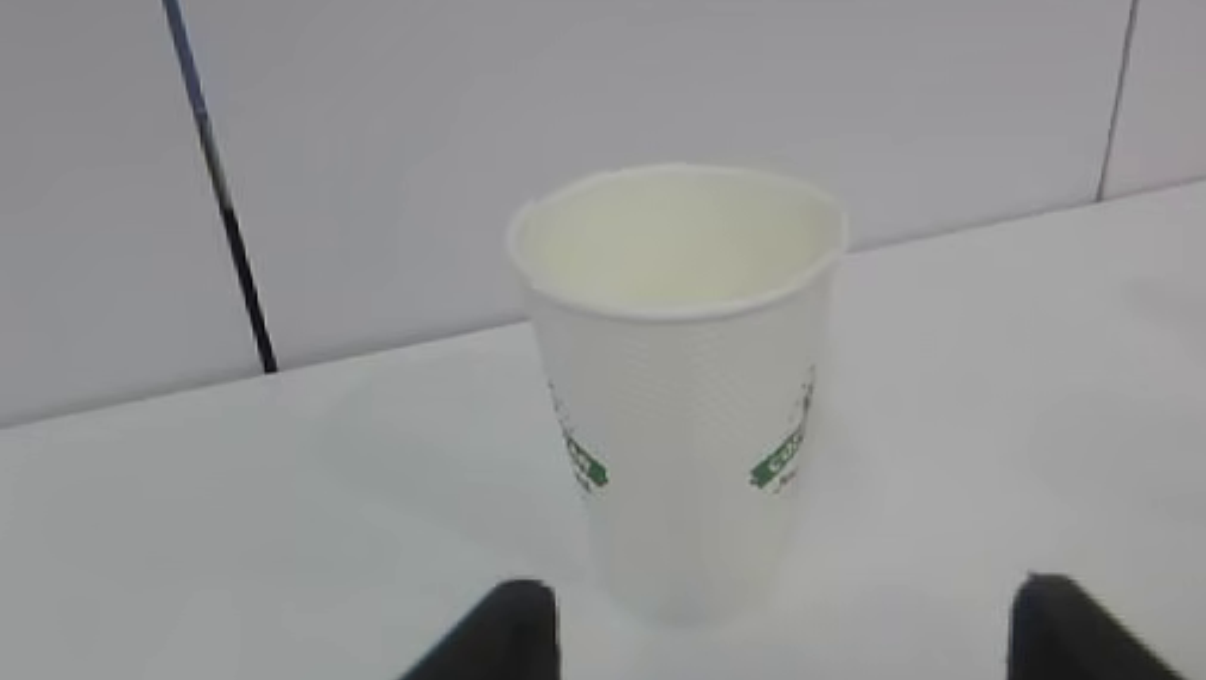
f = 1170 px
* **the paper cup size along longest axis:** 5.3in
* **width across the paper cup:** 3.0in
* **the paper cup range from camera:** 14.8in
